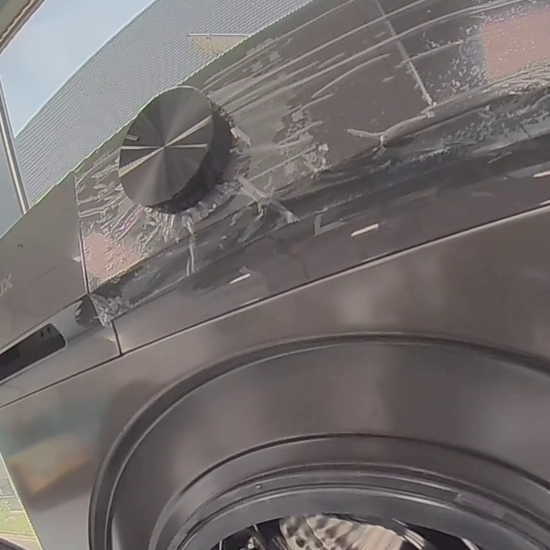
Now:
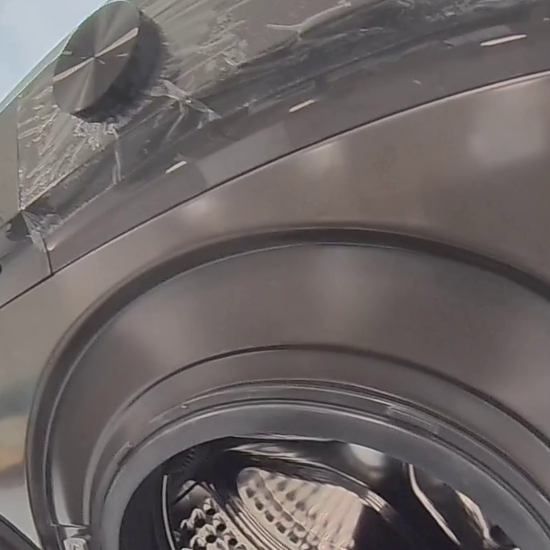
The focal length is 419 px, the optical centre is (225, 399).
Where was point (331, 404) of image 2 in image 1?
[399, 489]
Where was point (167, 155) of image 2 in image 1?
[241, 256]
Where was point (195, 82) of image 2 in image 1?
[274, 184]
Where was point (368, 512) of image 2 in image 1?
[408, 548]
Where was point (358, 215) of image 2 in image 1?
[430, 322]
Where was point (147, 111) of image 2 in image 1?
[223, 209]
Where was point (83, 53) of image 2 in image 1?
[150, 140]
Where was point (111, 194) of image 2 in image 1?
[184, 289]
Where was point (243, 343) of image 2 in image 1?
[315, 431]
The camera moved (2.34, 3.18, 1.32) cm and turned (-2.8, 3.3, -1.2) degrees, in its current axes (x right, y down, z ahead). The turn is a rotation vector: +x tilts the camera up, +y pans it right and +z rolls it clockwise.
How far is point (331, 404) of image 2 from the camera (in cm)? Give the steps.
In image 1: (399, 489)
Lens distortion: too large to triangulate
Estimated depth: about 18.1 cm
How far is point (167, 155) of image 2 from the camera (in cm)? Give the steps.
In image 1: (241, 256)
Lens distortion: too large to triangulate
Estimated depth: about 16.5 cm
